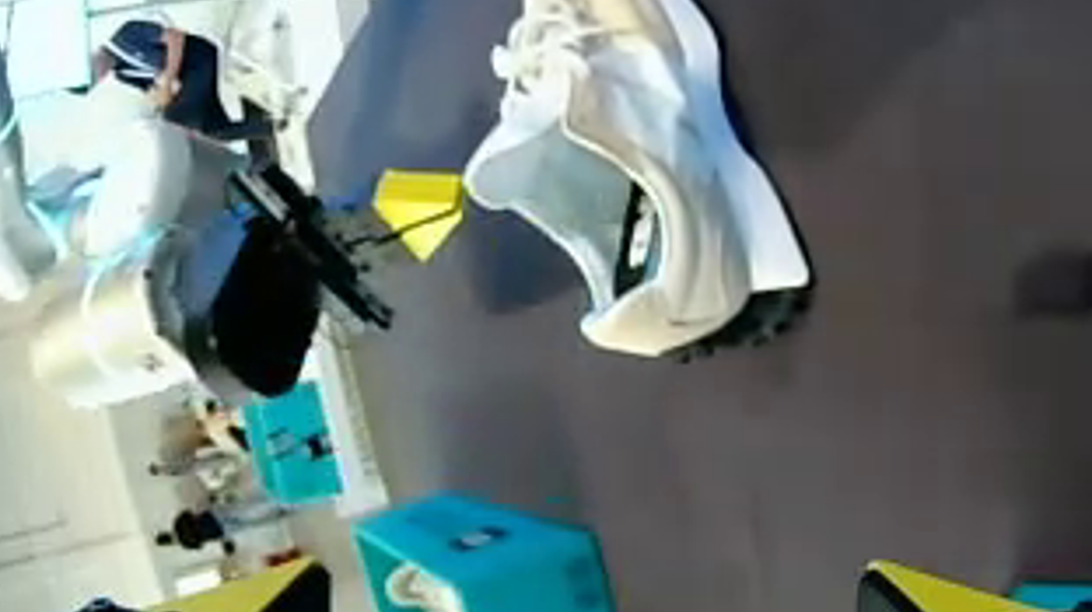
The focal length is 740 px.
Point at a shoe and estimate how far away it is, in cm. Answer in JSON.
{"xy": [638, 141], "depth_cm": 37.4}
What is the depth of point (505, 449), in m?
0.768
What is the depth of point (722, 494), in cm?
49.6
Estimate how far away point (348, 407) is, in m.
1.681
